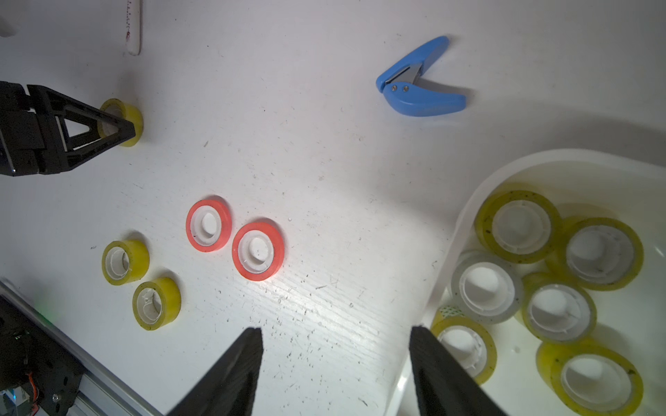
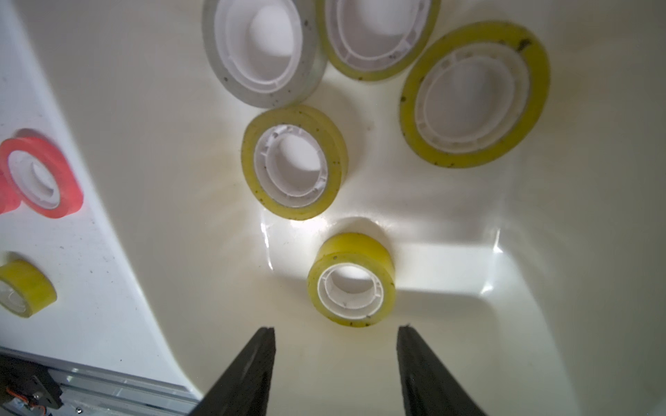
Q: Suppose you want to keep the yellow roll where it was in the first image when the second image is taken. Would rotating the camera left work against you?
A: yes
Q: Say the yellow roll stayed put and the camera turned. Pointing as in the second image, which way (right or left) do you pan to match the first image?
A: right
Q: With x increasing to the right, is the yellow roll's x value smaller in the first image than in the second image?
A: yes
